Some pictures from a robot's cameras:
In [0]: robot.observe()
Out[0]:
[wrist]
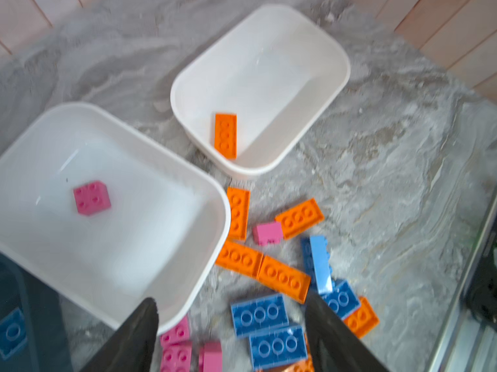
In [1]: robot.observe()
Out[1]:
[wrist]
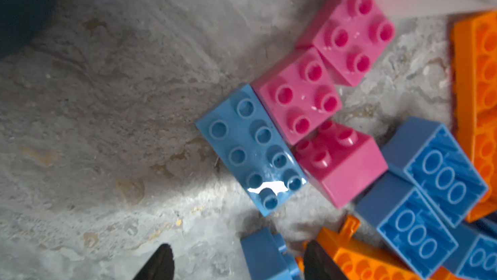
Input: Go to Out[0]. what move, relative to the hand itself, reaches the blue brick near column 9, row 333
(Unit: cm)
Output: Left 23 cm; down 14 cm; forward 8 cm.
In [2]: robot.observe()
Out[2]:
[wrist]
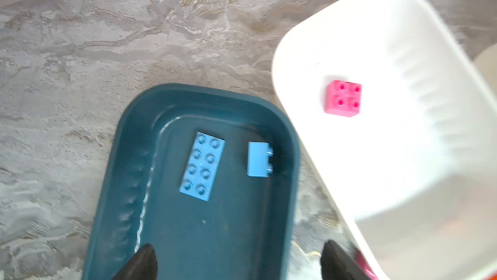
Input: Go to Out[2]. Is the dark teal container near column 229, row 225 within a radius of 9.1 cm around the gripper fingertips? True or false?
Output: False.
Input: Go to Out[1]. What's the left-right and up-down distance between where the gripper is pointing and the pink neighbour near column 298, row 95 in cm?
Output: Right 3 cm; up 5 cm.
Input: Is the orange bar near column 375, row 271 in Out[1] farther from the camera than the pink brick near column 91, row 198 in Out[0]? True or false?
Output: False.
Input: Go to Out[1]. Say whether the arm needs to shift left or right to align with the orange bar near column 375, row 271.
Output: Right.
